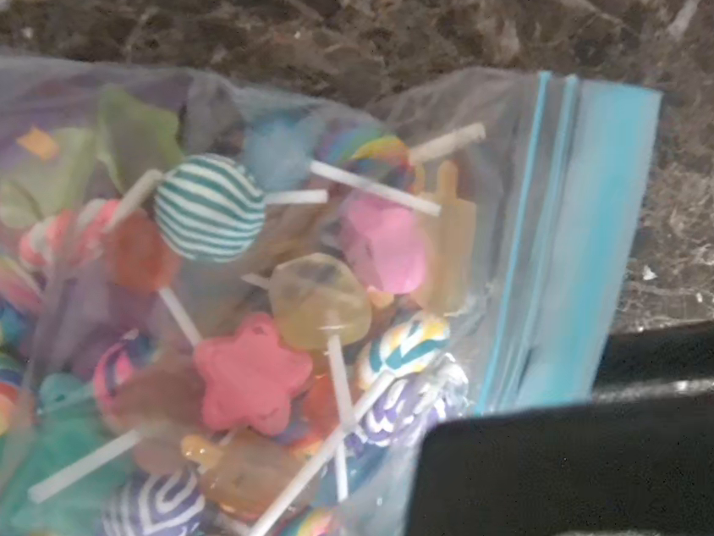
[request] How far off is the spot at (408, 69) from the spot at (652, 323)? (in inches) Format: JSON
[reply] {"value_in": 4.4}
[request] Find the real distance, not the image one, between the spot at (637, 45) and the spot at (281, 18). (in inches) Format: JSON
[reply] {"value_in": 4.2}
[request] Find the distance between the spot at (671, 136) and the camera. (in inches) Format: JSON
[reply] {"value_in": 6.7}
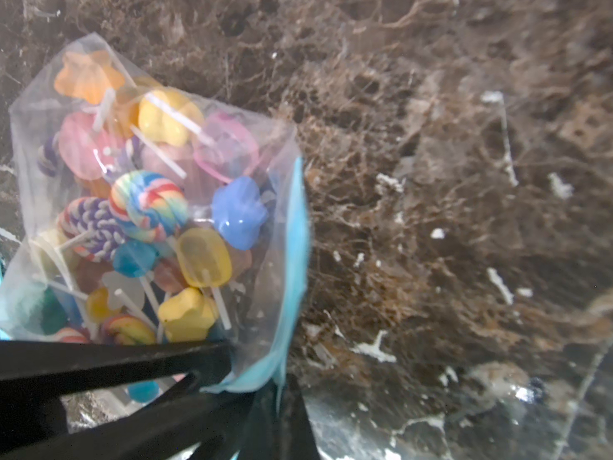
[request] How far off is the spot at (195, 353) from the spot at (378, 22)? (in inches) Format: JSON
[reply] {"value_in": 4.7}
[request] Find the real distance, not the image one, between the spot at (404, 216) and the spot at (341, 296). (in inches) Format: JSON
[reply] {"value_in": 1.3}
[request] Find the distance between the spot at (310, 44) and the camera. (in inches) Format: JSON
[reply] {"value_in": 3.7}
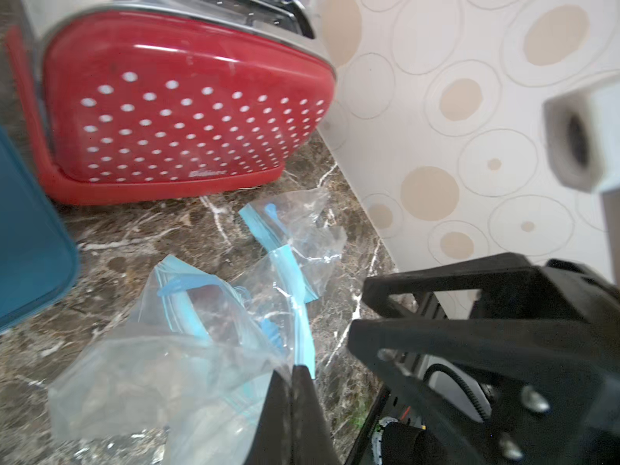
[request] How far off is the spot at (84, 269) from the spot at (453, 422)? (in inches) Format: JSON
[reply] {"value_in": 11.8}
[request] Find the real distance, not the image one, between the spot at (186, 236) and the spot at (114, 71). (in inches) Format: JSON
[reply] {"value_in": 7.4}
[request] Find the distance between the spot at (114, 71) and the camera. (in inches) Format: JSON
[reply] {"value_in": 5.5}
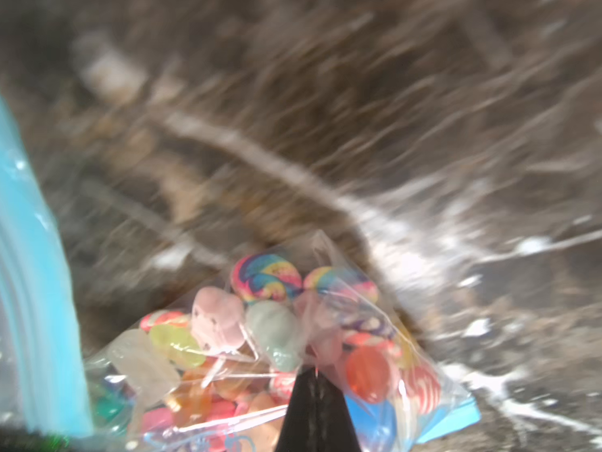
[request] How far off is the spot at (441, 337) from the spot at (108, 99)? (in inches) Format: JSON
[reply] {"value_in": 5.7}
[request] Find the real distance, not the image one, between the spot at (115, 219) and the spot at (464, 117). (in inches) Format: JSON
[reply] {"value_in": 4.6}
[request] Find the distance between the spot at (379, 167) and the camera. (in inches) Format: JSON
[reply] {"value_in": 3.2}
